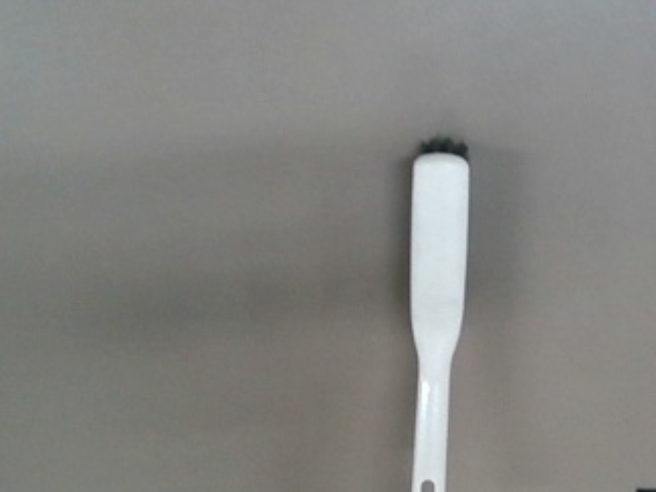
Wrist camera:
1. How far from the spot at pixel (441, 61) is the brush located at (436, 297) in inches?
6.7 inches
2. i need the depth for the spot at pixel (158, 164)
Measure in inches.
24.0 inches
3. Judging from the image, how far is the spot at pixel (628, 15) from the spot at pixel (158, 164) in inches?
14.2 inches
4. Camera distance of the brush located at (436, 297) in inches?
21.9 inches
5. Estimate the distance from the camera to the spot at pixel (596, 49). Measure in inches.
20.9 inches
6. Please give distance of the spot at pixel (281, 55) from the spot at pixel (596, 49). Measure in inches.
8.9 inches
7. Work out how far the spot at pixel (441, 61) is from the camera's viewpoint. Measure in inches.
21.7 inches
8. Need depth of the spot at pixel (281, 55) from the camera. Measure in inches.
22.5 inches
